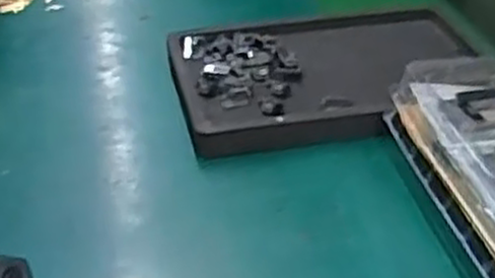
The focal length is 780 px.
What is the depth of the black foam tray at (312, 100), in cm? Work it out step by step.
Edges: (174, 87), (473, 54)
Physical size ≈ 23.9 cm
Size in pixels = √((473 - 174)² + (87 - 54)²) = 301 px
Distance = focal length · physical size / size in pixels = 780 · 23.9 / 301 = 61.9 cm
